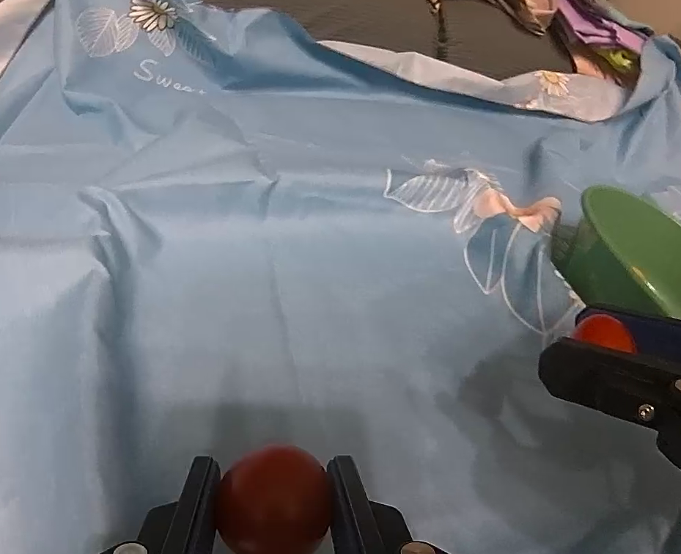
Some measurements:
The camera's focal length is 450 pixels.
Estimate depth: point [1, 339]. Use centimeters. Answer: about 17.3 cm
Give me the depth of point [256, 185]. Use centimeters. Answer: about 27.9 cm
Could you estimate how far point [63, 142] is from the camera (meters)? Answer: about 0.324 m
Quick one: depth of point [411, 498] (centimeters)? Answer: about 17.4 cm
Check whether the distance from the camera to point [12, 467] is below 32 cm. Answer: yes
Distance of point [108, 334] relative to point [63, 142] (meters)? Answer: about 0.250 m
